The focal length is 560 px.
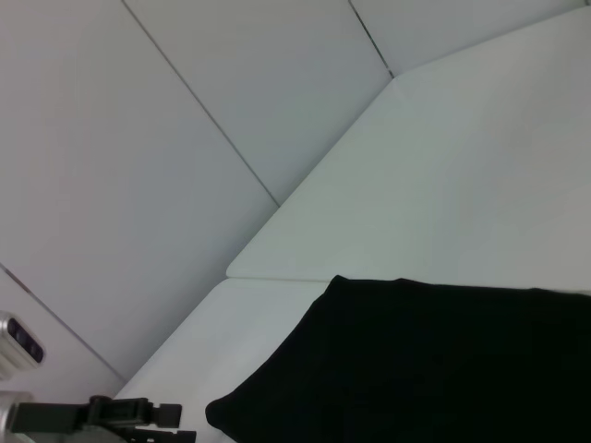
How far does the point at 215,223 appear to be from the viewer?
933 millimetres

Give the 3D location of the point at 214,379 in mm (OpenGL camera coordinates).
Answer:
(-101, -184, -661)

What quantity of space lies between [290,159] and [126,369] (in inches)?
17.63

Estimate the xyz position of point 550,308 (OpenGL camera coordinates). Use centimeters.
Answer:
(19.5, -6.7, -44.1)

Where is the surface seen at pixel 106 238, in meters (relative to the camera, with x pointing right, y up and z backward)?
(-0.289, -0.023, -0.838)

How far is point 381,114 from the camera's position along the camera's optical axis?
3.382ft

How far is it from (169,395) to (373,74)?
73.3cm

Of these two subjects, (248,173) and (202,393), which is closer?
(202,393)

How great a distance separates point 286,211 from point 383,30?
0.423 m

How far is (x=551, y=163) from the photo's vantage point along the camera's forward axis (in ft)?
1.953

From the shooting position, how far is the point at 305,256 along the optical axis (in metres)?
0.773

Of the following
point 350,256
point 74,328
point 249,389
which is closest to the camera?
point 249,389

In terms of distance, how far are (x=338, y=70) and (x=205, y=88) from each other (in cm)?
28.3

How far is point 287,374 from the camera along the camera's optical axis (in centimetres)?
57.6

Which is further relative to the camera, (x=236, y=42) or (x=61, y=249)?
(x=236, y=42)

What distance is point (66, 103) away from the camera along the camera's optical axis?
79.9 centimetres

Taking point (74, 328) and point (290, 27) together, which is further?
point (290, 27)

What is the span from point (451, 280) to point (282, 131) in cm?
53.8

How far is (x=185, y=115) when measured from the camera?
0.896 meters

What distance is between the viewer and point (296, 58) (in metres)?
1.012

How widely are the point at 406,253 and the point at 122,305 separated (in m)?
0.461

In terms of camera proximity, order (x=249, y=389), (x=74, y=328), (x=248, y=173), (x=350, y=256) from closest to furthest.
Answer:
(x=249, y=389) → (x=350, y=256) → (x=74, y=328) → (x=248, y=173)

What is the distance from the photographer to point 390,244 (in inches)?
26.11
